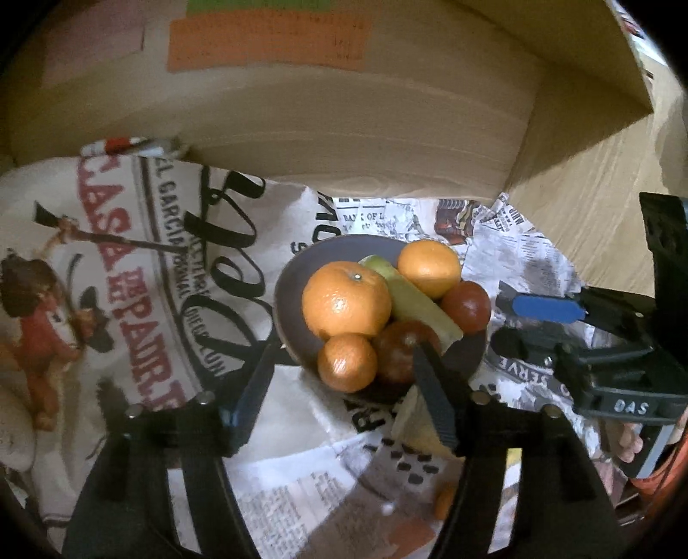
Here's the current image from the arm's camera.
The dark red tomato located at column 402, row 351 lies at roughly 16.1 centimeters from the camera.
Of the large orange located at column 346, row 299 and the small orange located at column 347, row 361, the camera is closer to the small orange.
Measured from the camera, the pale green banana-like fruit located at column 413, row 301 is 20.6 centimeters away.
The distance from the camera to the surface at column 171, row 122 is 19.2 centimeters.
